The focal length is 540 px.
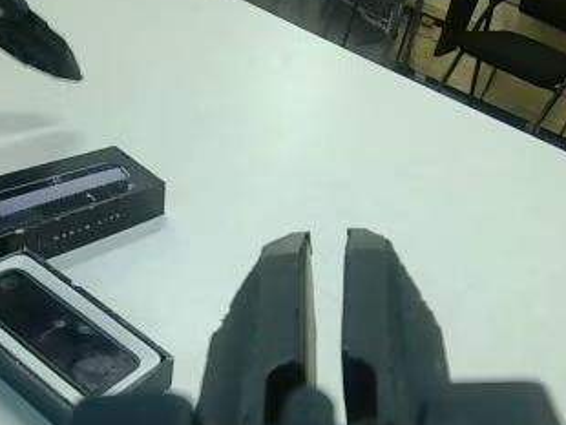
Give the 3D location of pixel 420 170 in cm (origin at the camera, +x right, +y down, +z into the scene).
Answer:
(12.7, -3.9, 49.6)

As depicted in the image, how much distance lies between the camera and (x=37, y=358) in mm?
235

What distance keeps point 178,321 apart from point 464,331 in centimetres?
17.3

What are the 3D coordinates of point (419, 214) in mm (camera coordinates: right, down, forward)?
(109, 1, 430)

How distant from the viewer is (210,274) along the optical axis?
0.325 meters

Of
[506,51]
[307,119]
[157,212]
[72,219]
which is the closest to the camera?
[72,219]

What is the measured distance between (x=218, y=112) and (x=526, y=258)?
295mm

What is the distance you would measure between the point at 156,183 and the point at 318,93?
291 mm

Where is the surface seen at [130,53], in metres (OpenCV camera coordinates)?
(-0.152, -0.158, 0.576)

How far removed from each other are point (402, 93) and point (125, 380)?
516mm

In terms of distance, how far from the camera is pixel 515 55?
220.8cm

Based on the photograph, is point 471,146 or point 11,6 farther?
point 471,146

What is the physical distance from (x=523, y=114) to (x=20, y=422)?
108.94 inches

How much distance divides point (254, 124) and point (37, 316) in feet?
0.959

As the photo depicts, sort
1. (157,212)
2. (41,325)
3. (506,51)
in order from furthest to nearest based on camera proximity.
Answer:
(506,51) → (157,212) → (41,325)

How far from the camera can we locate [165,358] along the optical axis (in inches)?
9.61

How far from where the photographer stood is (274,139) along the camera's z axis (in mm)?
488

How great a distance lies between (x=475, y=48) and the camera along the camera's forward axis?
2.262m

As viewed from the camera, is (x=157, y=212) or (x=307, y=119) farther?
(x=307, y=119)

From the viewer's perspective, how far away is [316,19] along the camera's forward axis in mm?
3300

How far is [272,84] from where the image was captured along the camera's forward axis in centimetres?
58.9

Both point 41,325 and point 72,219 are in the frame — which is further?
point 72,219

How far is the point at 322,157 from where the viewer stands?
1.569 ft
